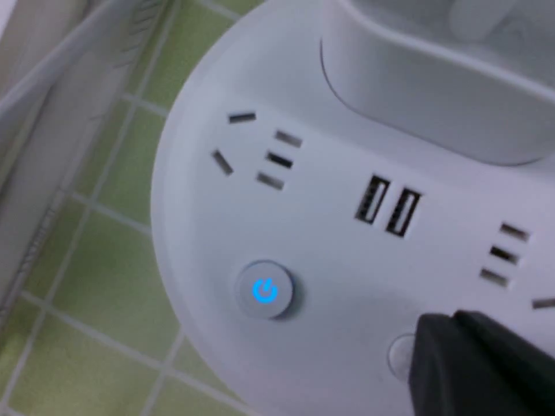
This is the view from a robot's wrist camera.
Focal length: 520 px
Distance between the spot at (x=208, y=244) and the spot at (x=104, y=283) please
In cm, please. Answer in JSON. -> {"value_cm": 5.4}
I want to know how far the spot at (x=263, y=269) is from the camera. In cm, please. Answer in JSON. -> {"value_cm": 13.9}
For this image, is the camera closer to the spot at (x=104, y=283) or not, when compared with the spot at (x=208, y=244)? Answer in JSON. -> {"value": false}
Not the pixel distance, the real one: how far is the spot at (x=263, y=269) from the spot at (x=503, y=34), in cm? Answer in JSON. -> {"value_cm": 8.9}
So how far away from us is the spot at (x=119, y=367) in this picture, in cm? Answer in JSON. -> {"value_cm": 17.4}
How far does the camera sit from the spot at (x=237, y=282), in cm? Answer in JSON. -> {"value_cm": 14.1}
Is the spot at (x=503, y=34) more than 30 centimeters from where the picture was taken? Answer in JSON. -> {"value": false}
Report the depth value at the spot at (x=289, y=348). In cm, please. Answer in JSON. -> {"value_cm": 14.0}
